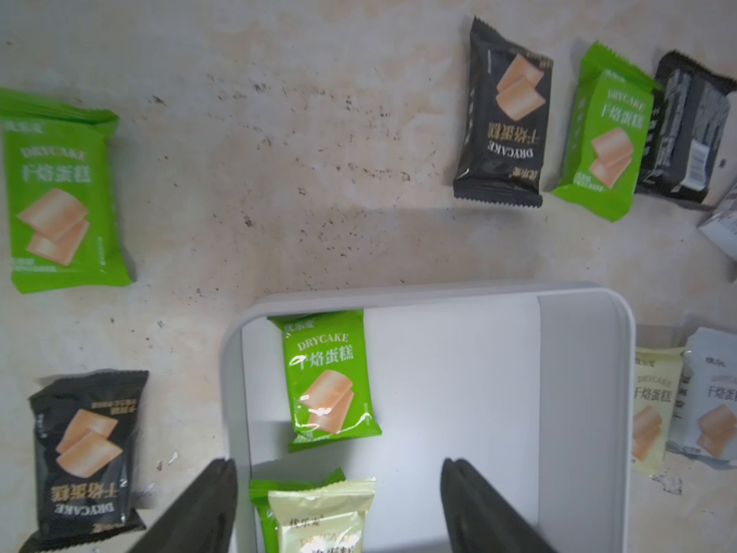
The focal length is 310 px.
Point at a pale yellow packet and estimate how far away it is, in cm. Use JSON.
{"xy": [320, 517], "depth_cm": 14.7}
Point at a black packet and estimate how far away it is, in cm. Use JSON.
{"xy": [85, 450], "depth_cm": 15.5}
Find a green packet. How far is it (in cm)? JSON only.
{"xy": [328, 378], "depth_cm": 15.0}
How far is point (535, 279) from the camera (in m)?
0.19
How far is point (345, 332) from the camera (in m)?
0.15
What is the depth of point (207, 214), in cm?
16.3
